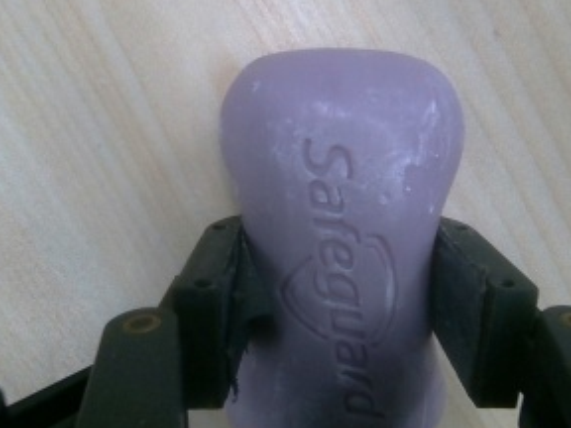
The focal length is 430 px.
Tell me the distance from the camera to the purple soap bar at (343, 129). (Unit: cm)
About 7.3 cm.

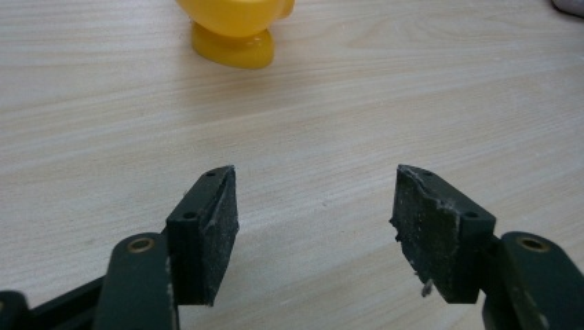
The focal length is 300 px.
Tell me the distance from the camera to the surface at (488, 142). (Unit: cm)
About 19.8 cm.

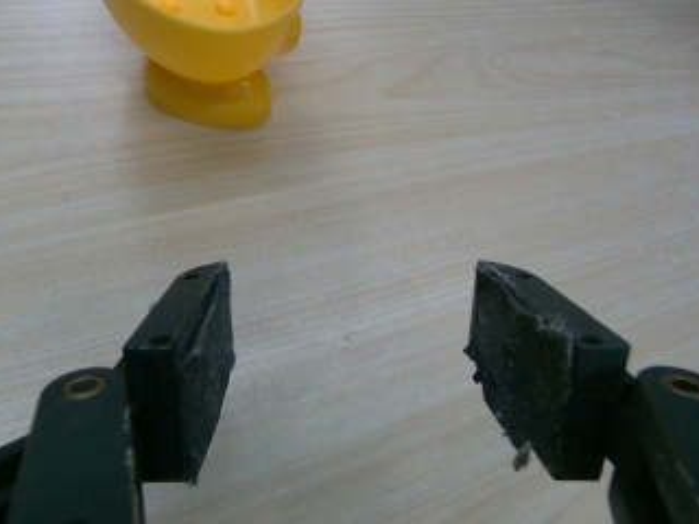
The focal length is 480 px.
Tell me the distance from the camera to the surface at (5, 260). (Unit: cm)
About 14.3 cm.

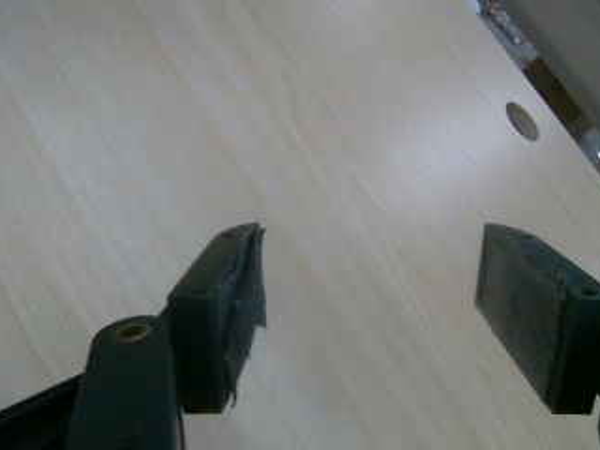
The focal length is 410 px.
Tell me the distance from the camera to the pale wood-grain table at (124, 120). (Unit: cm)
About 20.7 cm.

